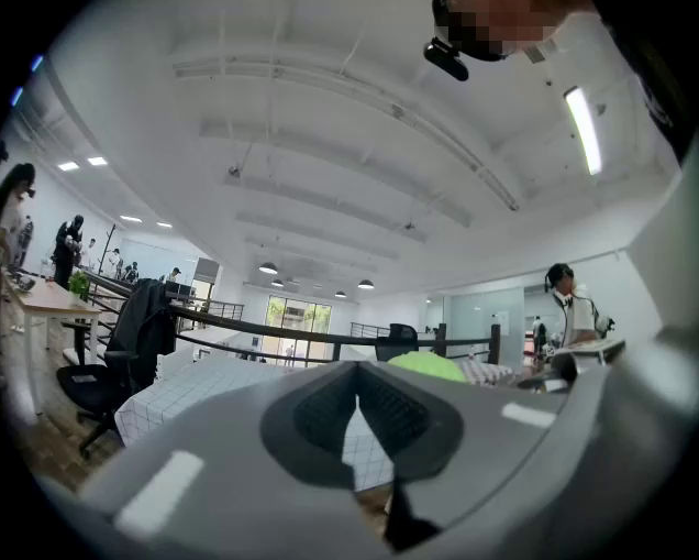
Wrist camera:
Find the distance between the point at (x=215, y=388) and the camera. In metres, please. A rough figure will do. 0.6 m
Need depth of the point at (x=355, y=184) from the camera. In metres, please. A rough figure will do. 2.9 m
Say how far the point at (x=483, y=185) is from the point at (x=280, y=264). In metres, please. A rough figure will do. 6.4 m
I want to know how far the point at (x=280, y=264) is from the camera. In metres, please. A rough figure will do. 6.1 m
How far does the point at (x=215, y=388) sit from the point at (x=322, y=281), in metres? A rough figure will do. 6.3 m
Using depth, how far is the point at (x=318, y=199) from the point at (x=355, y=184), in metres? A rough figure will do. 1.0 m
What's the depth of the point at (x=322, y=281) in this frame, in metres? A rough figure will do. 6.8 m
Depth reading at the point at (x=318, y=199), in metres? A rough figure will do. 3.5 m
